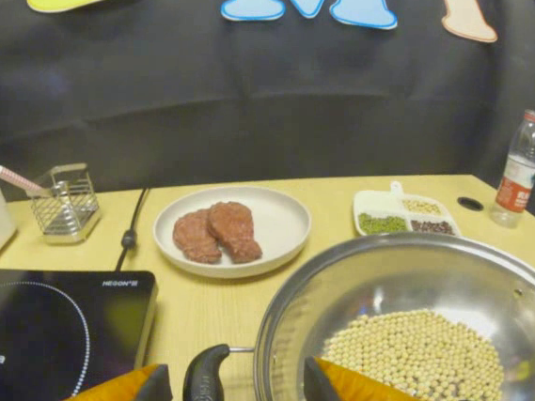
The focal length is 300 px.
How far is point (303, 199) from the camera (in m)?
0.504
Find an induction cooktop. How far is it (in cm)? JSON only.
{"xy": [27, 333], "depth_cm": 19.1}
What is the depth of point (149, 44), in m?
0.458
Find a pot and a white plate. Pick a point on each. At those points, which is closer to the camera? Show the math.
Pot: at (386, 272), depth: about 25.4 cm
White plate: at (278, 211), depth: about 45.7 cm
Compare the depths: 25.4 < 45.7
Closer to the camera: pot
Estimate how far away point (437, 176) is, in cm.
57.4
